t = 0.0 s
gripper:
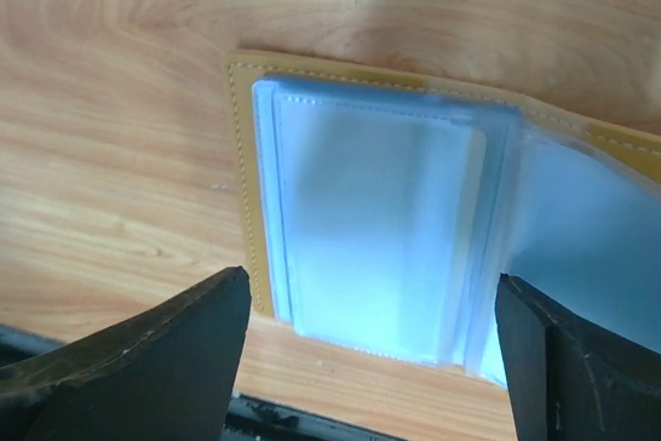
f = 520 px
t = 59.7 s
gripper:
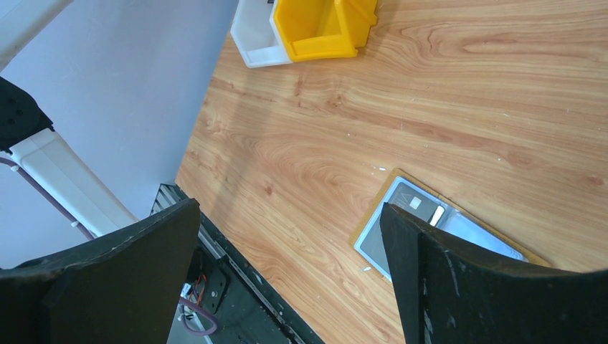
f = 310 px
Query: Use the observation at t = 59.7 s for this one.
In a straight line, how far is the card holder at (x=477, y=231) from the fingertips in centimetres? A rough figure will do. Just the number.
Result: 19
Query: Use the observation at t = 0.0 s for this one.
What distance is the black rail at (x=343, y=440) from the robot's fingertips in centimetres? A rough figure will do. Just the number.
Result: 14
